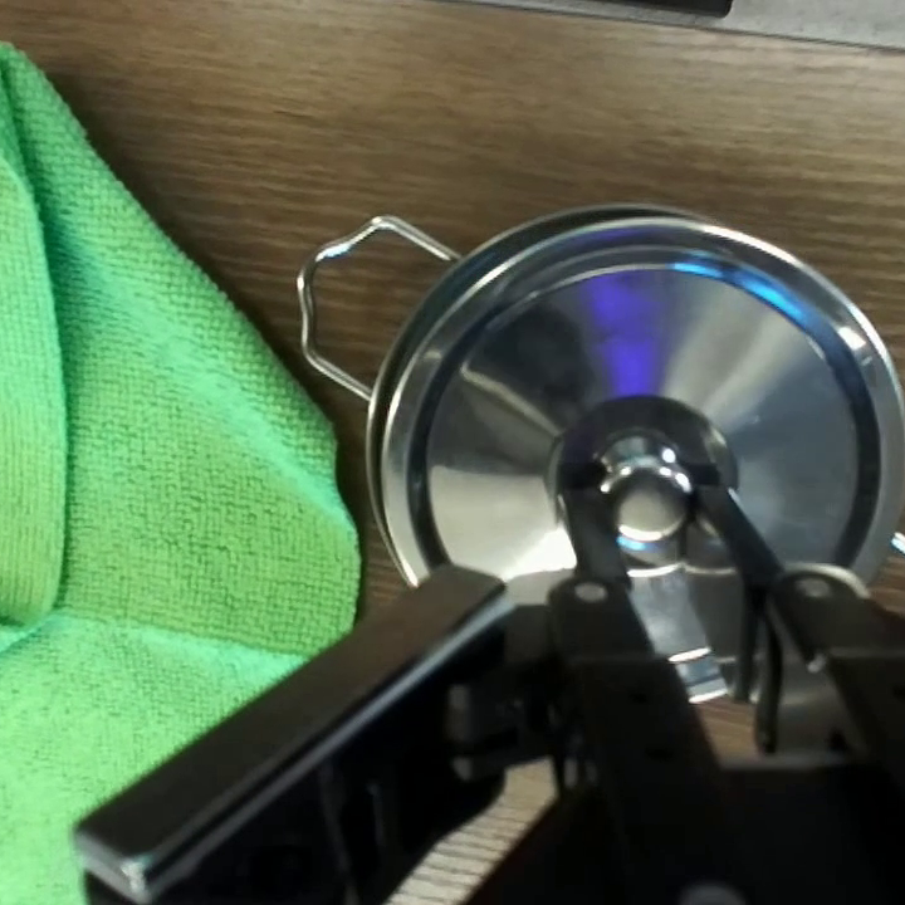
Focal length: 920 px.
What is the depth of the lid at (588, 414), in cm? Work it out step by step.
Real size ≈ 10.0 cm
Edges: (382, 430), (900, 390)
Size in the image = sqrt((900 - 382)^2 + (430 - 390)^2) = 520 px
Distance = focal length * real size / size in the image = 920 * 10.0 / 520 = 17.7 cm
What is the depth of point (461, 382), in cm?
18.0
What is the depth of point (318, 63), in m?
0.217
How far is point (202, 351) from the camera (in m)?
0.216
